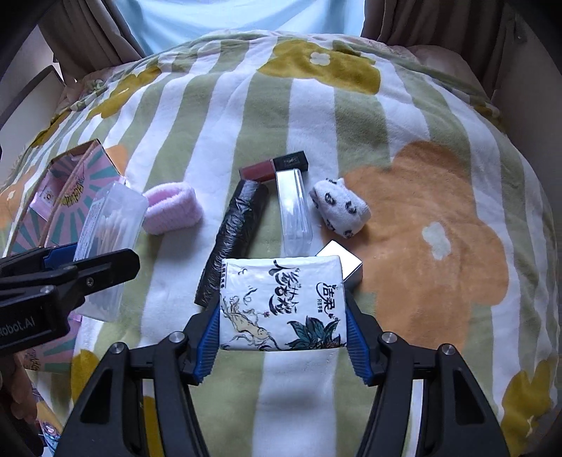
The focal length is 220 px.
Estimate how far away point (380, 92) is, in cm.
27.8
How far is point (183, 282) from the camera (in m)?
0.213
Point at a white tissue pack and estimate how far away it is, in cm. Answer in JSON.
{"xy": [282, 302], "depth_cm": 9.8}
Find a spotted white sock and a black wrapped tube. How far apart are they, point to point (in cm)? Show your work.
Spotted white sock: pixel (339, 207), depth ≈ 20.6 cm
Black wrapped tube: pixel (235, 235), depth ≈ 21.9 cm
Gap in the image plane ≈ 10.8 cm
Depth gap = 21.9 - 20.6 = 1.3 cm
Straight-line distance = √(gap in the image plane² + depth gap²) = √(10.8² + 1.3²) = 10.9 cm
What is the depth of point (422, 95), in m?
0.249
